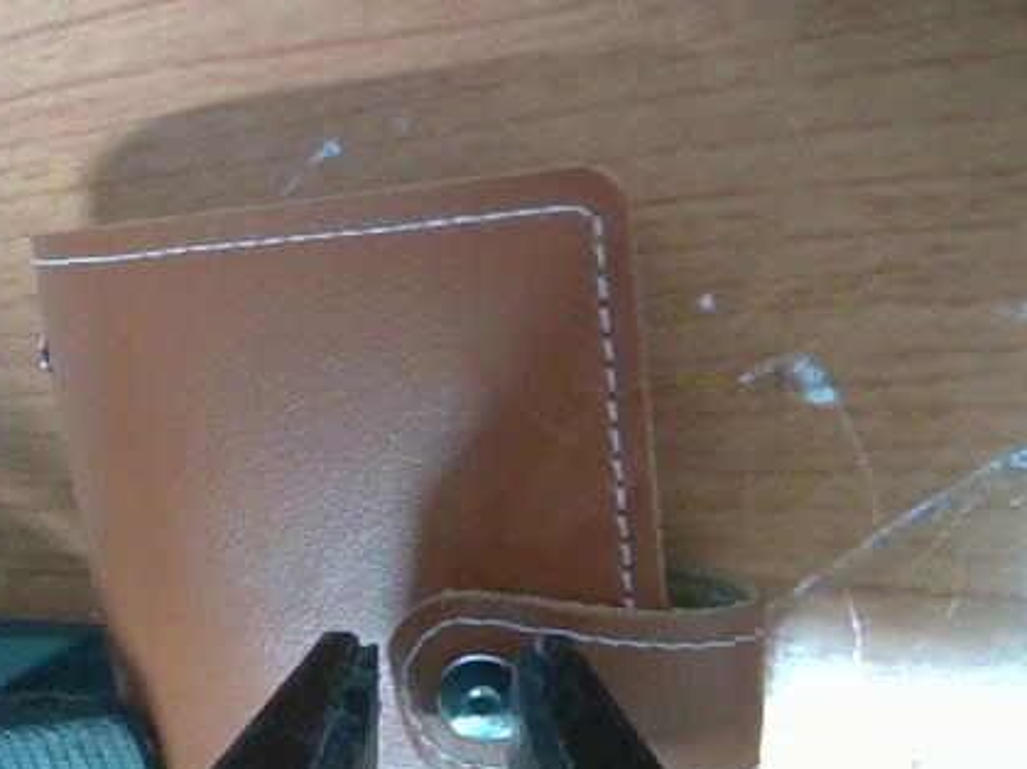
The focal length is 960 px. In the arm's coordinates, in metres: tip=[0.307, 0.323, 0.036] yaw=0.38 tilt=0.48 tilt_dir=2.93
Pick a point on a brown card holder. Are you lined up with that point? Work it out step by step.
Brown card holder: pixel (356, 415)
Spot straight below the gripper: (497, 620)
Offset right in the picture ≈ -0.019 m
Offset up in the picture ≈ 0.020 m
Picture right, in the arm's axes = (cos(yaw), sin(yaw)) = (cos(0.38), sin(0.38)) = (0.929, 0.371)
Picture up, in the arm's axes = (-sin(yaw), cos(yaw)) = (-0.371, 0.929)
Move = offset right × picture right + offset up × picture up = -0.019 × (0.929, 0.371) + 0.020 × (-0.371, 0.929) = (-0.025, 0.012) m
Target = tip + move = (0.307, 0.323) + (-0.025, 0.012) = (0.282, 0.335) m
Length of the move = √((-0.025)² + 0.012²) = 0.028 m
Lined up (within 0.02 m)? 0.028 ≥ 0.02, so no
